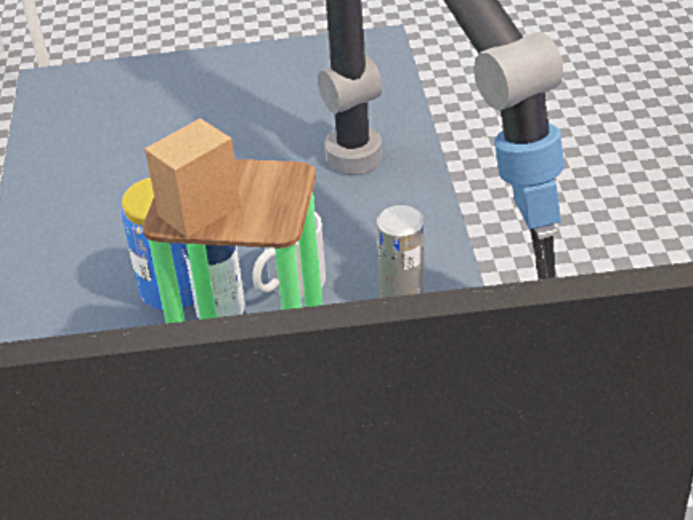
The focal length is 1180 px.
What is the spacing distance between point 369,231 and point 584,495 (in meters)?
0.78

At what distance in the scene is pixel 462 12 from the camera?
1.20 meters

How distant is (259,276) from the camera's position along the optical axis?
1.40m

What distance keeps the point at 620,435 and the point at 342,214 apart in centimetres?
84.6

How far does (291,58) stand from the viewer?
73.44 inches

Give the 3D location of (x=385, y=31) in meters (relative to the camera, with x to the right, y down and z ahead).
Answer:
(0.063, -0.369, 1.910)

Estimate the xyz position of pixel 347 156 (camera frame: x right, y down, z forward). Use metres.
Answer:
(0.001, -0.141, 1.609)

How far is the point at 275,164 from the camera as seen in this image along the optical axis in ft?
3.97

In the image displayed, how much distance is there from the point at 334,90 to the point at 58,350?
3.061ft

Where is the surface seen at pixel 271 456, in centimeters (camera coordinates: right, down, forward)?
(-4.7, 12.2, 73.4)

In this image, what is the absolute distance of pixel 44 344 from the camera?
0.67m

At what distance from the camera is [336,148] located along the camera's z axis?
162.1 centimetres

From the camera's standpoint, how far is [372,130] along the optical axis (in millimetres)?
1647

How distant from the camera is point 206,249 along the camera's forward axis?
132.4 cm

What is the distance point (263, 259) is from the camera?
1.40 m

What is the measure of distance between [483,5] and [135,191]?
467mm
